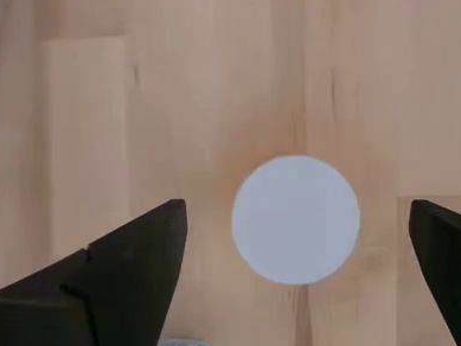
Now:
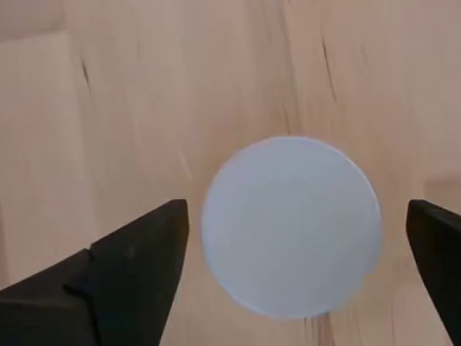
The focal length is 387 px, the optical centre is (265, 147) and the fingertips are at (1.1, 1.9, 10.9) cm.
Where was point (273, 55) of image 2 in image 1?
[290, 77]
